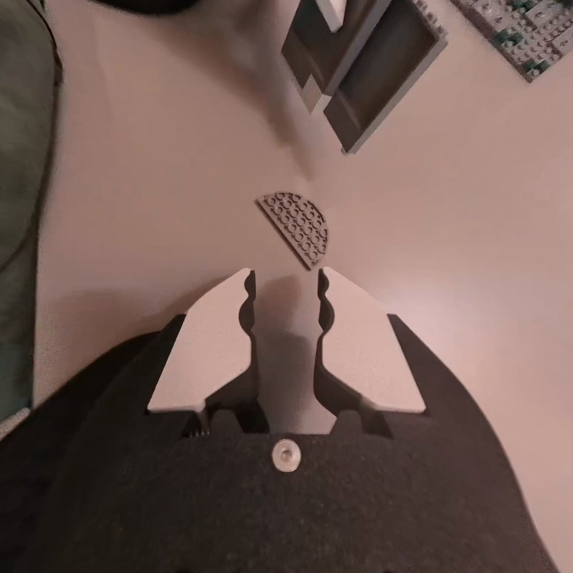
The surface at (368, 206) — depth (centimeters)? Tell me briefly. The surface at (368, 206) lies at roughly 17.9 centimeters from the camera.
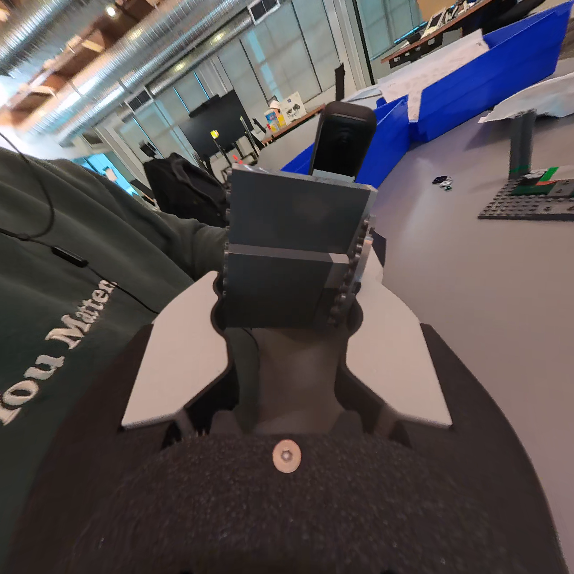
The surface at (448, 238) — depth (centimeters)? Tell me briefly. The surface at (448, 238) lies at roughly 28.7 centimeters from the camera.
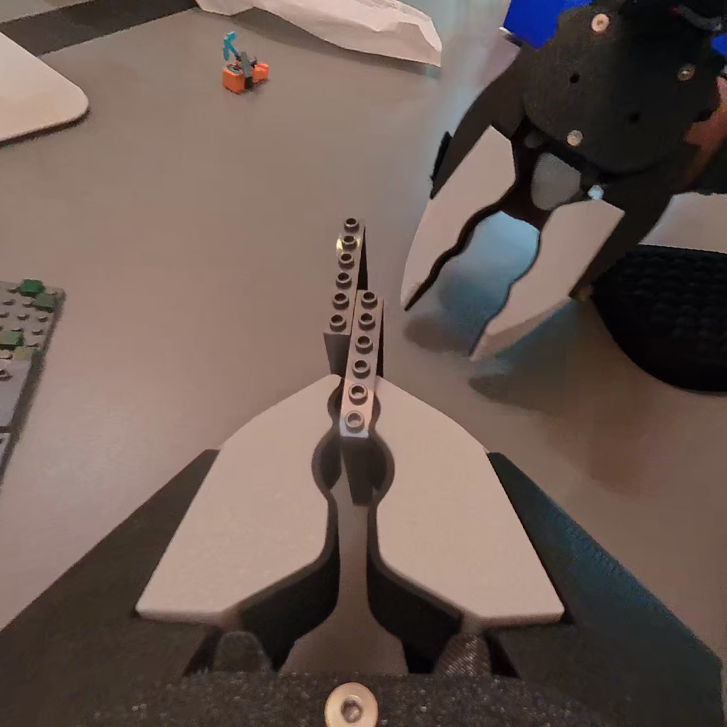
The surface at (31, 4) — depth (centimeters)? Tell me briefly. The surface at (31, 4) lies at roughly 38.0 centimeters from the camera.
